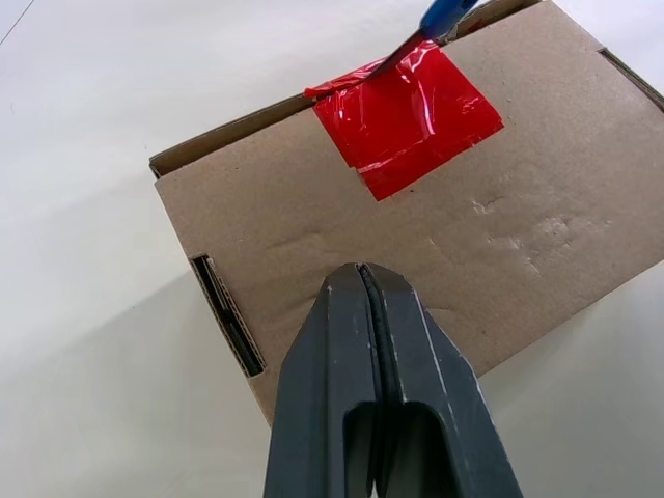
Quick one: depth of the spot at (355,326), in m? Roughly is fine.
Approx. 0.07 metres
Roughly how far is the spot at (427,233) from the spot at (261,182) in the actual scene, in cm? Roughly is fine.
Approx. 5 centimetres
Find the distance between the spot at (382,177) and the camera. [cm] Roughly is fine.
Approx. 11 centimetres
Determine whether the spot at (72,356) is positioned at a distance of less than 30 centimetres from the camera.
Yes
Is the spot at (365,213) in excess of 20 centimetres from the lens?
No
